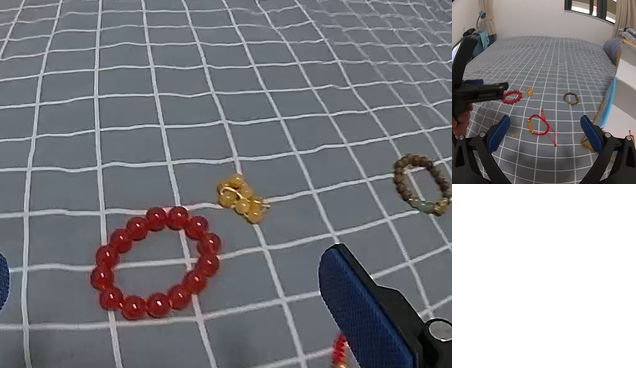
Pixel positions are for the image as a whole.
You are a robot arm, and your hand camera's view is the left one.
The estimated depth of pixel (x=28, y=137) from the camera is 10.2 inches.
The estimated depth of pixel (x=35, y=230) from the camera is 8.5 inches.
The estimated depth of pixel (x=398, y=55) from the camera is 17.1 inches.
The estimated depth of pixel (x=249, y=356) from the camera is 7.9 inches.
